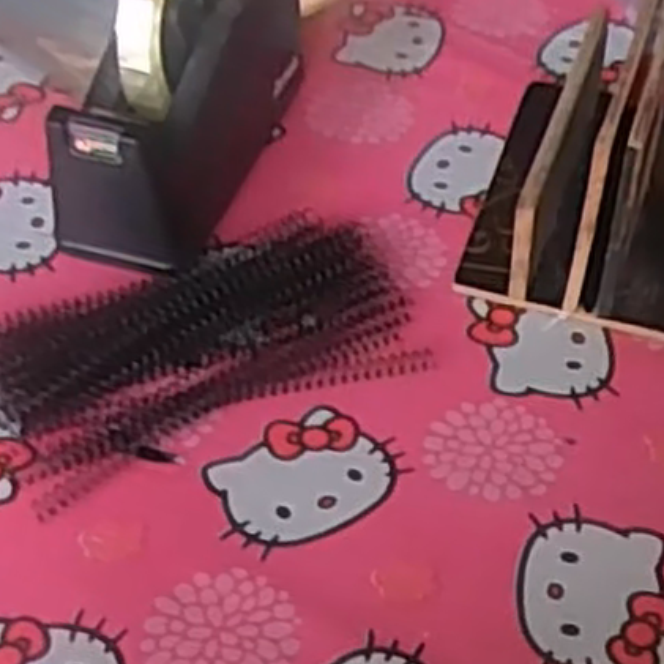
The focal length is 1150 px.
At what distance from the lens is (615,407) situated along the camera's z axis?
0.585m

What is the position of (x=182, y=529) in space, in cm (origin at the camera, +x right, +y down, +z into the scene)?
(-7.0, 9.3, 54.1)

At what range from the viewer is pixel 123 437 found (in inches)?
22.60

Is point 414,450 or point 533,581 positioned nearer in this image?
point 533,581

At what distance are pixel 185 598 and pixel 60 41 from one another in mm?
488

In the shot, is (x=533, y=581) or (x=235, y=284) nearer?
(x=533, y=581)

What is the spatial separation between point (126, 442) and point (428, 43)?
0.394 meters

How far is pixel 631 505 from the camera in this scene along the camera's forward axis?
1.773 feet

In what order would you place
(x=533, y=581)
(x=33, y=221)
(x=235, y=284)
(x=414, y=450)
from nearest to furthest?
(x=533, y=581), (x=414, y=450), (x=235, y=284), (x=33, y=221)

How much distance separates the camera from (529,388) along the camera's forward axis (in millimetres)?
594

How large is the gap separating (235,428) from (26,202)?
227 mm

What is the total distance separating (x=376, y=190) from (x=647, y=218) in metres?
0.164

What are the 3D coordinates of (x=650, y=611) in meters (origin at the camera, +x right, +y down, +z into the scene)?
(0.144, 0.125, 0.497)

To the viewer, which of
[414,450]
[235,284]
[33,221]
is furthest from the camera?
[33,221]

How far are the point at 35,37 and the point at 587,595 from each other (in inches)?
22.87

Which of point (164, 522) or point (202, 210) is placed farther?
point (202, 210)

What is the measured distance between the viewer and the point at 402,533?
536 mm

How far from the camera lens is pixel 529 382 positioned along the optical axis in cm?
59.6

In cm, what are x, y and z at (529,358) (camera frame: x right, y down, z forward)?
(10.5, 1.4, 60.8)

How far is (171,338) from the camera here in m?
0.611

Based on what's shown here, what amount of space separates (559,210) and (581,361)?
0.304 ft

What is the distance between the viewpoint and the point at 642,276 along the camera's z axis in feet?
2.087

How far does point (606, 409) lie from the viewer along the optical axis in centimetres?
58.4
